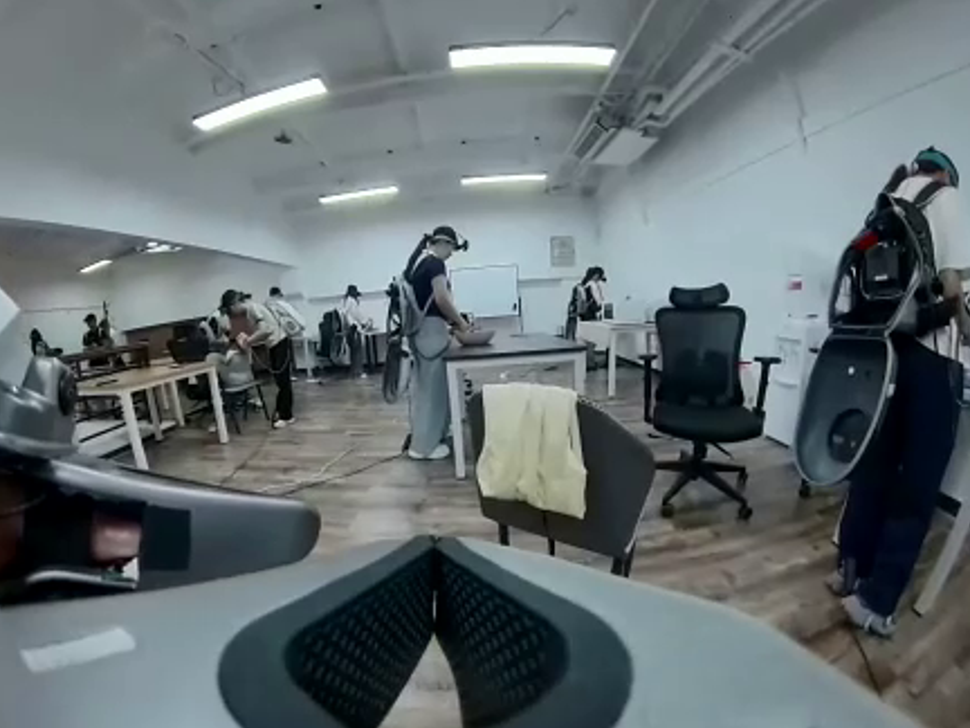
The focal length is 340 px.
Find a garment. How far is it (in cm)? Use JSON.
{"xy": [528, 461], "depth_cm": 60.2}
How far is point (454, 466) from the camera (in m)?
2.080
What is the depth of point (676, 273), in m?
3.267
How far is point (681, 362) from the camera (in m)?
1.656
